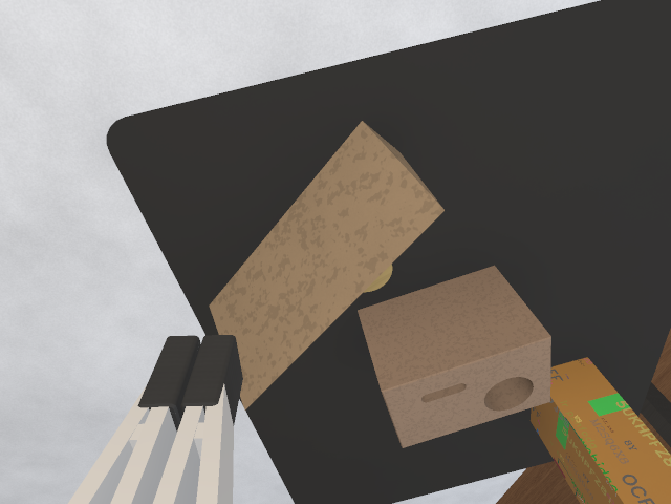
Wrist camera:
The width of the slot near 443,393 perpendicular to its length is 0.6 centimeters.
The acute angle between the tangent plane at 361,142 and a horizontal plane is 67°.
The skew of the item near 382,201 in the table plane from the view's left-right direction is 50°.
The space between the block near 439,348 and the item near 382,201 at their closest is 4.4 centimeters.
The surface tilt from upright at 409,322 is 0°.
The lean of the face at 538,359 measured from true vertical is 90°.
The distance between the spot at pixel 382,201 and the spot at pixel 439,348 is 7.9 centimeters.
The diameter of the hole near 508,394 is 2.4 centimeters.
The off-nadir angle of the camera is 35°.
